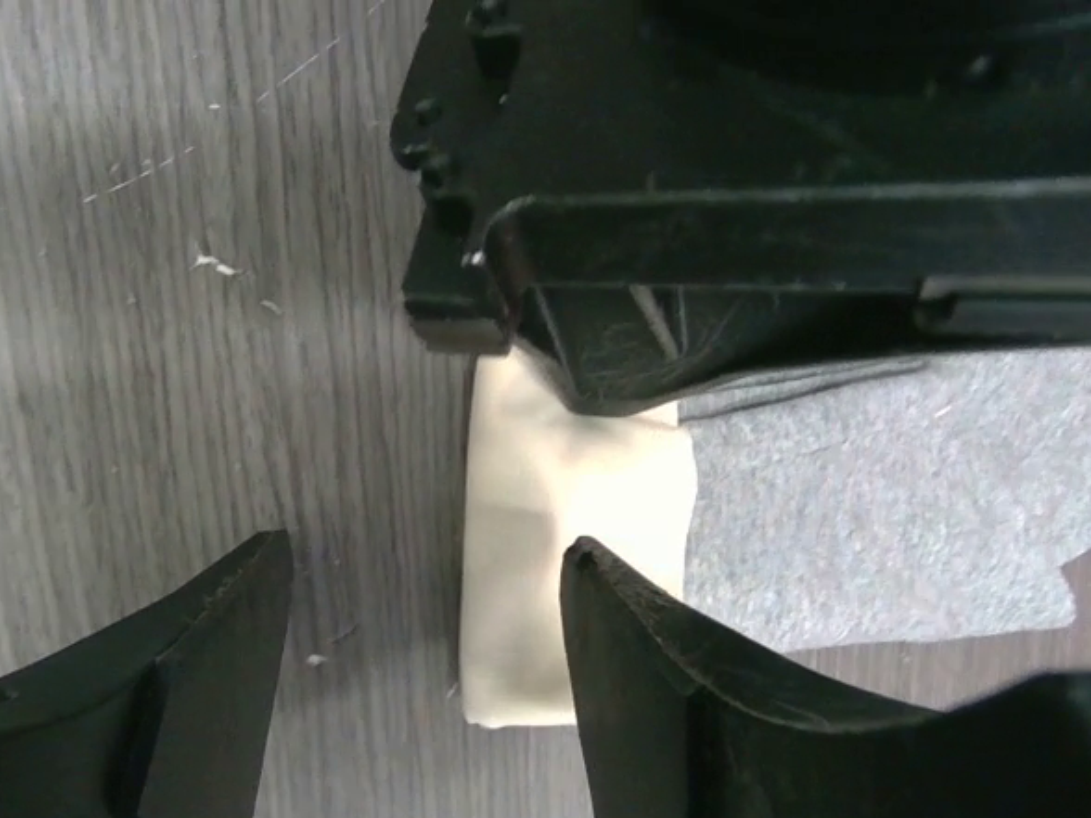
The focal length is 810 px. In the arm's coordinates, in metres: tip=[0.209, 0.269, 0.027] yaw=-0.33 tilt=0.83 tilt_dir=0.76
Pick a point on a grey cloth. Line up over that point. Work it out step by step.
Grey cloth: pixel (911, 481)
Going straight down, the gripper lands at: (388, 534)
Gap right in the image ~ 0.144 m
Gap up in the image ~ 0.001 m
Image right, in the arm's axes = (cos(yaw), sin(yaw)) = (cos(-0.33), sin(-0.33)) = (0.946, -0.324)
Image up, in the arm's axes = (-sin(yaw), cos(yaw)) = (0.324, 0.946)
Move = gap right * image right + gap up * image up = 0.144 * (0.946, -0.324) + 0.001 * (0.324, 0.946) = (0.137, -0.046) m
Goal = tip + move = (0.209, 0.269) + (0.137, -0.046) = (0.346, 0.223) m
Distance to move = sqrt(0.137**2 + (-0.046)**2) = 0.145 m
Lined up before the move (within 0.02 m)? 0.145 >= 0.02, so no
